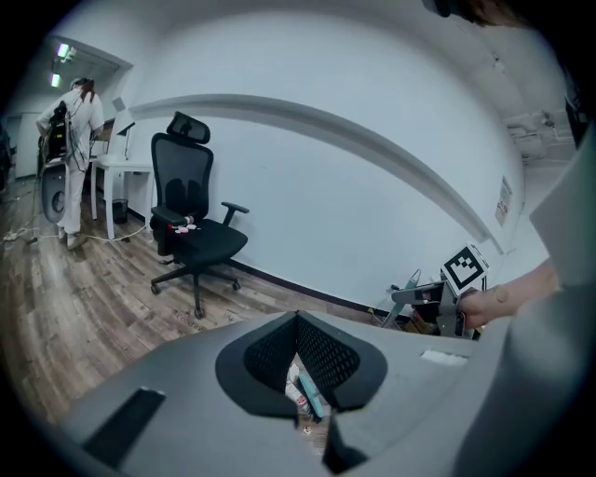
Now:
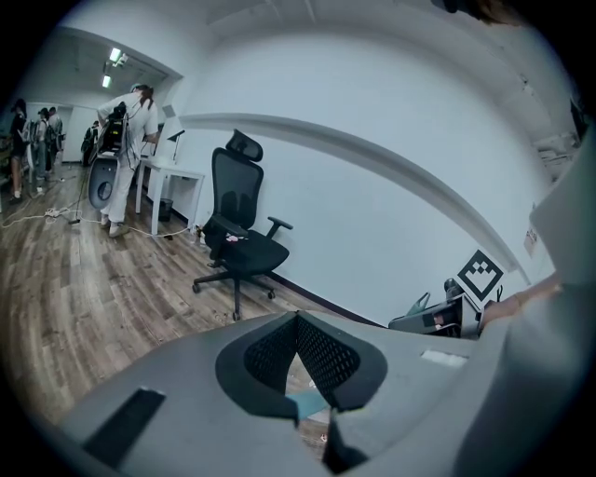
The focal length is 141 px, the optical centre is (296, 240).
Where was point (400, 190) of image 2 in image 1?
[362, 162]
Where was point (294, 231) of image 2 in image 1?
[253, 215]
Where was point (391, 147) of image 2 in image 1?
[348, 116]
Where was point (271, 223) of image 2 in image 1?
[226, 208]
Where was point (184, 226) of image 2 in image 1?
[142, 225]
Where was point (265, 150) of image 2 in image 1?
[213, 130]
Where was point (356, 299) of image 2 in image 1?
[326, 279]
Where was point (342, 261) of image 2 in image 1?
[306, 242]
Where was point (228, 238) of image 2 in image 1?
[177, 230]
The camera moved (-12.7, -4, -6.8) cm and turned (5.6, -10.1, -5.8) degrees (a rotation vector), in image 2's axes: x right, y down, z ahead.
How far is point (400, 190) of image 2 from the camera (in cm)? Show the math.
In image 1: (362, 162)
Lens distortion: too large to triangulate
Depth by eye ≈ 96.7 cm
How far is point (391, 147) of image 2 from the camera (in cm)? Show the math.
In image 1: (348, 116)
Lens distortion: too large to triangulate
Depth by eye ≈ 80.6 cm
